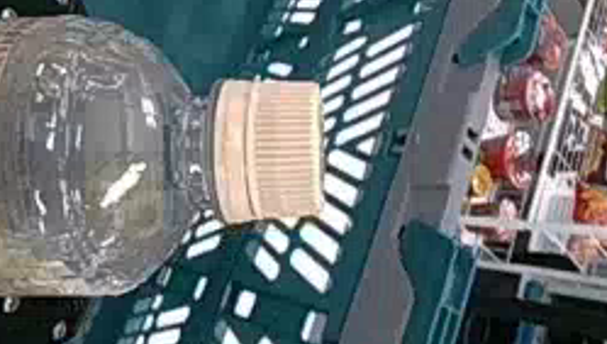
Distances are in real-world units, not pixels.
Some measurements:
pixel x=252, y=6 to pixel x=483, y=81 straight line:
25.2 centimetres
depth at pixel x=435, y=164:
21.3 centimetres
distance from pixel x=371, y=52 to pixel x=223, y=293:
15.2 centimetres
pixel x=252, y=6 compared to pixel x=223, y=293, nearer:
Pixel x=223, y=293
